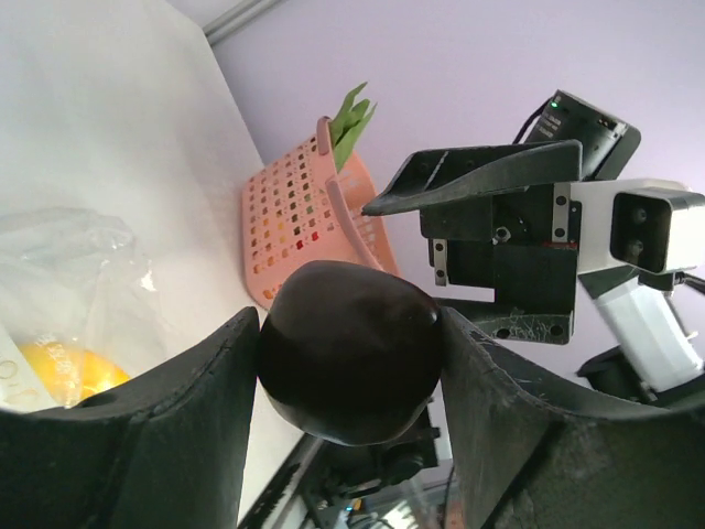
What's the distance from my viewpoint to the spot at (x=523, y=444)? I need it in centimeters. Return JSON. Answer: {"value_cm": 7.3}
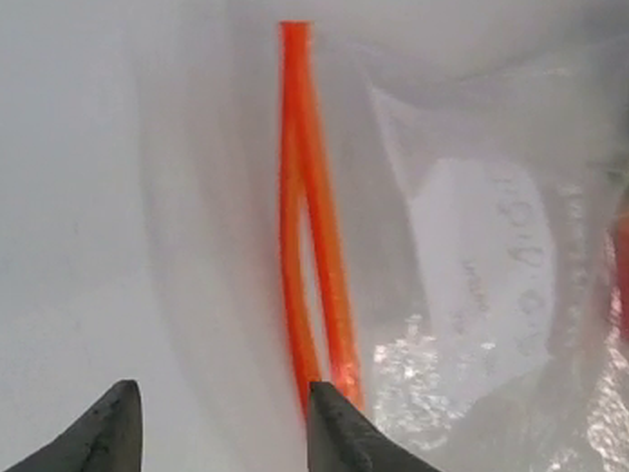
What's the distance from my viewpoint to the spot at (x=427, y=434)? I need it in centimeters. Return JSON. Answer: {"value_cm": 32.0}
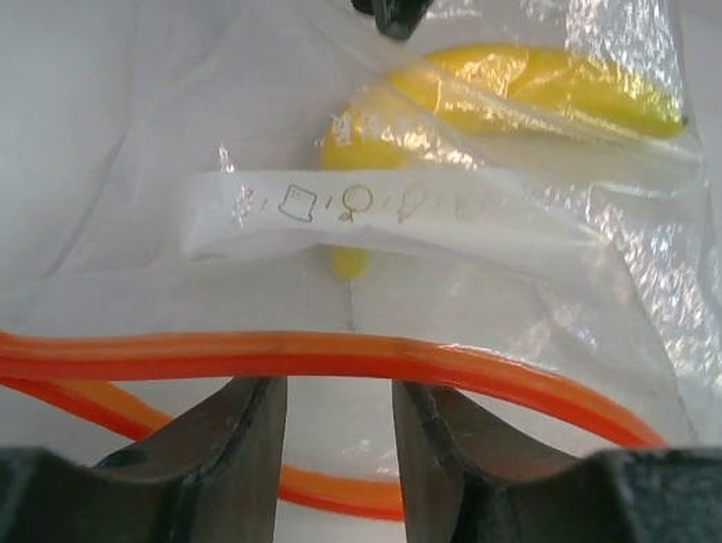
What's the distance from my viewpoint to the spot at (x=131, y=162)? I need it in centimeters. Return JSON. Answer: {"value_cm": 21.6}
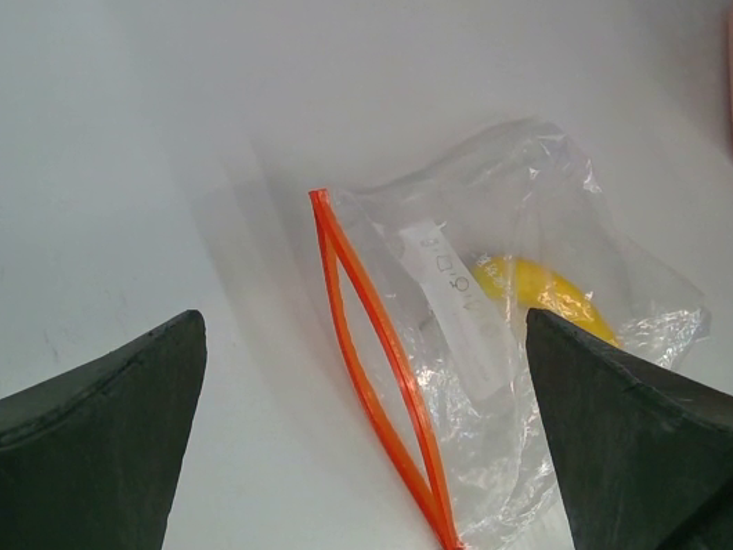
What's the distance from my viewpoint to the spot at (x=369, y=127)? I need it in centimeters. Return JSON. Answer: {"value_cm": 42.5}
